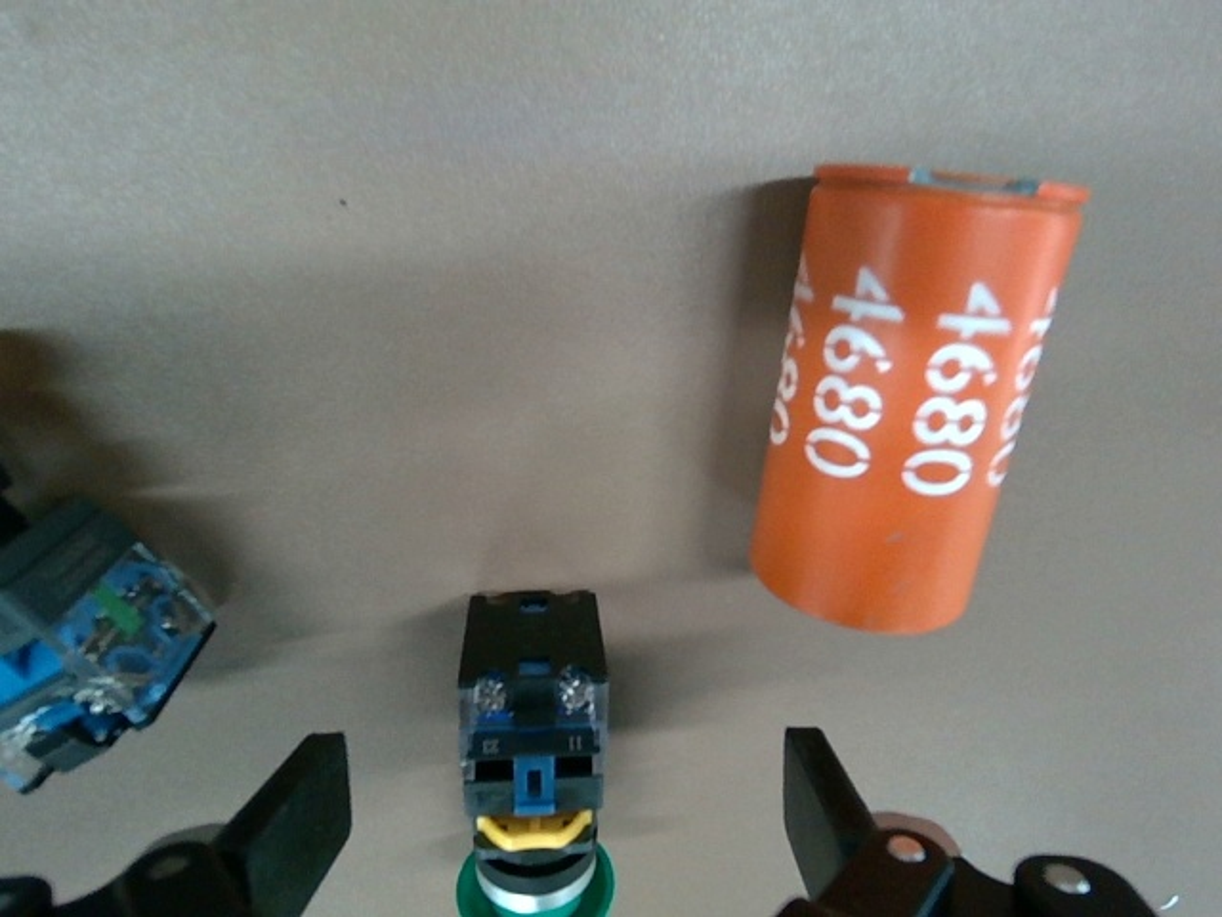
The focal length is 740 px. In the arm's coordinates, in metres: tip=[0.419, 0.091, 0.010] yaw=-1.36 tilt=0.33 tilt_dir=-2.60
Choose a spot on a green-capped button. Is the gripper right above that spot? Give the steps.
Green-capped button: pixel (535, 719)
Where the gripper would land: (570, 746)
Gap right in the image ≈ -0.007 m
Gap up in the image ≈ 0.018 m
Image right, in the arm's axes = (cos(yaw), sin(yaw)) = (cos(-1.36), sin(-1.36)) = (0.209, -0.978)
Image up, in the arm's axes = (-sin(yaw), cos(yaw)) = (0.978, 0.209)
Move = gap right × image right + gap up × image up = -0.007 × (0.209, -0.978) + 0.018 × (0.978, 0.209) = (0.016, 0.011) m
Target = tip + move = (0.419, 0.091) + (0.016, 0.011) = (0.435, 0.102) m
Distance to move = √(0.016² + 0.011²) = 0.019 m
Lined up (within 0.02 m)? 0.019 < 0.02, so yes
